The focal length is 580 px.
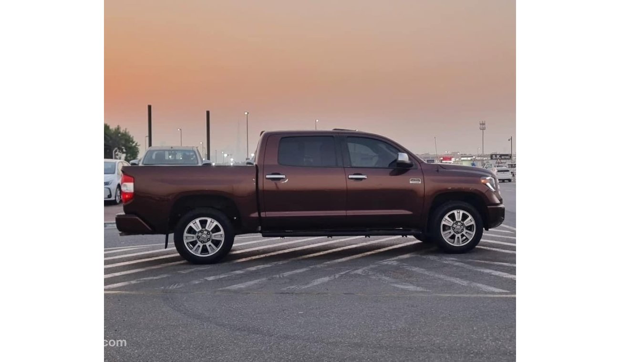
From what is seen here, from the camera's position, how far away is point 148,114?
189 feet

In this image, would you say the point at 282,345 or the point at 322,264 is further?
the point at 322,264

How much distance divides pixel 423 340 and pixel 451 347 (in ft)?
0.82

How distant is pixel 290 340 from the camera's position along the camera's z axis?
463cm

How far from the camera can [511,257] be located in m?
8.62

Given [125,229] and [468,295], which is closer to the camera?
[468,295]

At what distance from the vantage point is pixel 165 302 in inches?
236

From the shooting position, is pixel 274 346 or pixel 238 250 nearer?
pixel 274 346

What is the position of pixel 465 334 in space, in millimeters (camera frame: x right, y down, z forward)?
(1282, 1270, 4766)

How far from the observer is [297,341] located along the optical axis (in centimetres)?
462

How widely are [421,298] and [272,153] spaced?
3.59 m

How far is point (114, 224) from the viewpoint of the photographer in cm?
1430

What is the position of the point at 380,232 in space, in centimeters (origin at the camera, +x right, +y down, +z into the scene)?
(107, 78, 875)

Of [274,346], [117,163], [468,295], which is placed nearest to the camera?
[274,346]

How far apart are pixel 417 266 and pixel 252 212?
2.49 metres

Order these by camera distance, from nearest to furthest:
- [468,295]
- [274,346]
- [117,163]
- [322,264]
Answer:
1. [274,346]
2. [468,295]
3. [322,264]
4. [117,163]

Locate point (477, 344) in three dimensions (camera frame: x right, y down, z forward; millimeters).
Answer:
(1309, 1283, 4520)

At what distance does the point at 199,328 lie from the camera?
16.5ft

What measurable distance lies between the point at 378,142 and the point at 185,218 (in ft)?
10.4

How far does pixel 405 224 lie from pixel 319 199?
140cm

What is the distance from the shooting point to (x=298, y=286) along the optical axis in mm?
6688

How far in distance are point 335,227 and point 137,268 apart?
115 inches

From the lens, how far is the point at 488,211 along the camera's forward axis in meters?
9.09
